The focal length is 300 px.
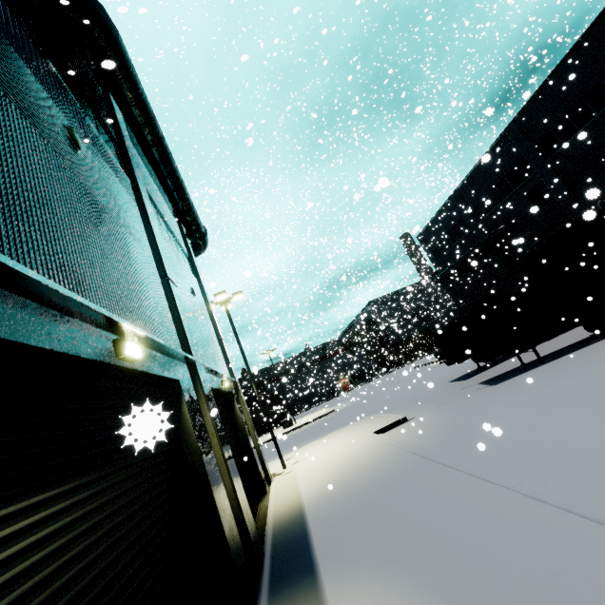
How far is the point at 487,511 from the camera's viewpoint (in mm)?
5293

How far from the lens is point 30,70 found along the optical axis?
16.3 feet

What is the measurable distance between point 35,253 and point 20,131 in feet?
6.40

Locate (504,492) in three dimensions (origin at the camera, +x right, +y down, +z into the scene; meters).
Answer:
(3.73, 3.51, 5.63)

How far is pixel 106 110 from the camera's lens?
385 inches

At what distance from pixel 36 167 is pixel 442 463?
1009 cm

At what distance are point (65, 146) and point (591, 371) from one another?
1637 centimetres

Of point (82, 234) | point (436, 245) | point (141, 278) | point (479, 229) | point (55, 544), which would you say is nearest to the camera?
point (55, 544)

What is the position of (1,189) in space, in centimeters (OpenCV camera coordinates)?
(-306, -114, 308)

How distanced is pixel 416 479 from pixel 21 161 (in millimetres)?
9715

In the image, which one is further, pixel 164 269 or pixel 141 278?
pixel 164 269

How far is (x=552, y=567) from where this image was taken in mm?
3712

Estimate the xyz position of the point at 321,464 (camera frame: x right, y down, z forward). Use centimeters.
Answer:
(81, 711, 1332)

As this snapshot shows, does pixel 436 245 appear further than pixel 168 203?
Yes

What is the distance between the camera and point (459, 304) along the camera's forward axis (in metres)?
35.6

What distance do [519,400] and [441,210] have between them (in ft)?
87.7

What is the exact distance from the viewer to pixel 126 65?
879 centimetres

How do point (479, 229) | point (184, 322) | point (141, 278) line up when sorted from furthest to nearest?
point (479, 229) → point (184, 322) → point (141, 278)

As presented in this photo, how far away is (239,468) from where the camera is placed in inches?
432

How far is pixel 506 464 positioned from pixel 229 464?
21.4 feet

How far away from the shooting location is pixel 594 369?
11024 millimetres

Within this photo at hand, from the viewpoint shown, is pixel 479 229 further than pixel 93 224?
Yes

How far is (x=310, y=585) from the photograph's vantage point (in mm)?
5391
